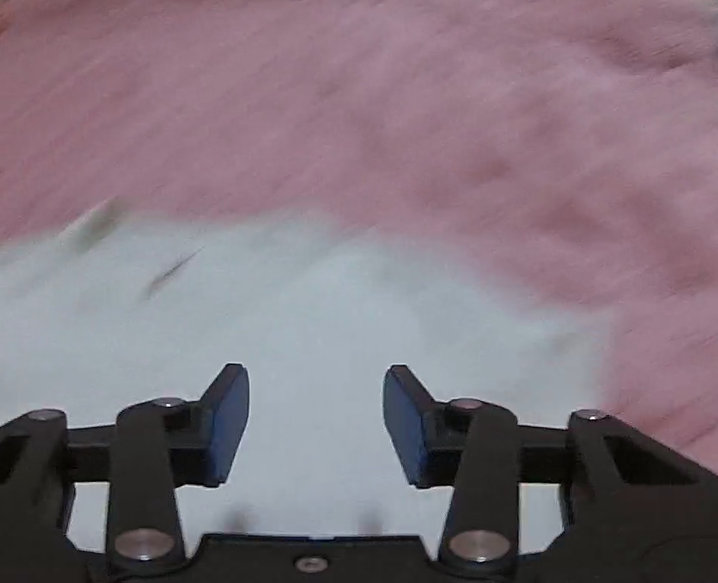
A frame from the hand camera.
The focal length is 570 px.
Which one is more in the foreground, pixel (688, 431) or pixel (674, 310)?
Pixel (688, 431)

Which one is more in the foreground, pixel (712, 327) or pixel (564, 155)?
Pixel (712, 327)

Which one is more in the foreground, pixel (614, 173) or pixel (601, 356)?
Pixel (601, 356)

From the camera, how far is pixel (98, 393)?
28.5 cm

